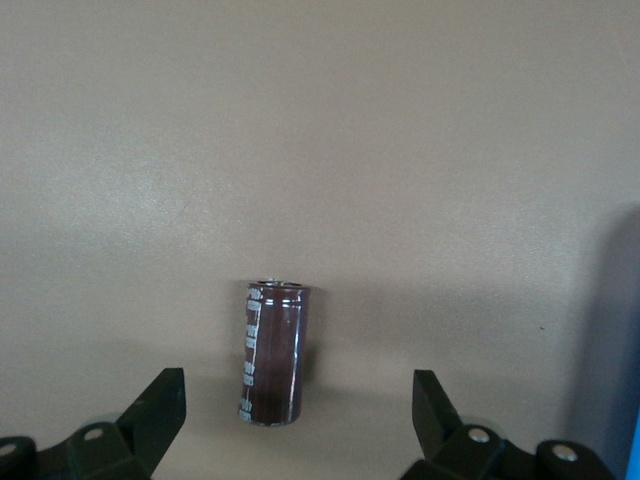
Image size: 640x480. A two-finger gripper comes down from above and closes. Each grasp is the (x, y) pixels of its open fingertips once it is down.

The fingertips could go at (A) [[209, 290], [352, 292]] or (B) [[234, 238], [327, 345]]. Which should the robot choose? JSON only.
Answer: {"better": "A", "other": "slips"}

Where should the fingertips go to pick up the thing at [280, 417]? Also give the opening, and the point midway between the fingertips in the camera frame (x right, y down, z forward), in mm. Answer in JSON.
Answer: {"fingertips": [[226, 340], [327, 349]], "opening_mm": 50, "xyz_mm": [-23, 50, 190]}

